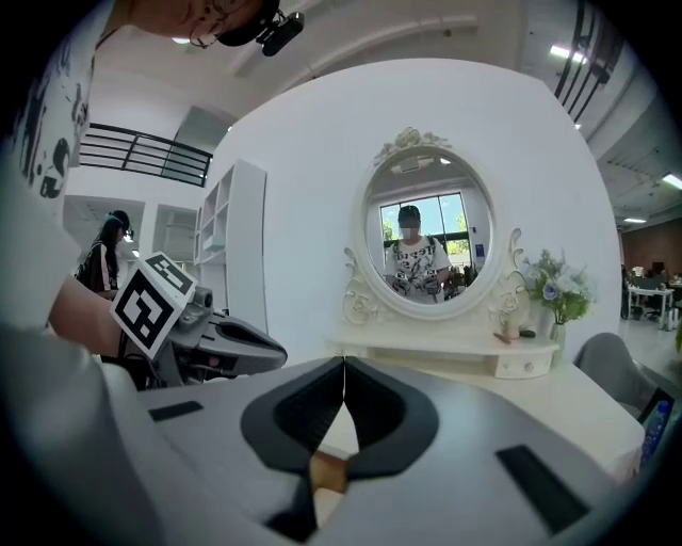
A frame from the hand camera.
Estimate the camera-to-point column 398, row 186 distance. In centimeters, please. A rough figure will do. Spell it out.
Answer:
Fifty-five centimetres.
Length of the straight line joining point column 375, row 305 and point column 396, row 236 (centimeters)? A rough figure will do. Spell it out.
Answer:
Twenty-seven centimetres.
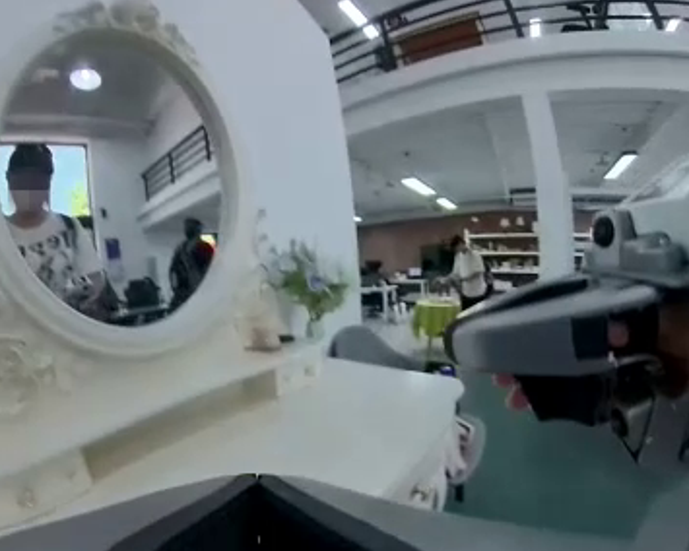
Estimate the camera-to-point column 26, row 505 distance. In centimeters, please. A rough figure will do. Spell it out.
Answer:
Fourteen centimetres.
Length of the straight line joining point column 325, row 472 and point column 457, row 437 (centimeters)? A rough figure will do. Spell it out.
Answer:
Sixty-five centimetres.
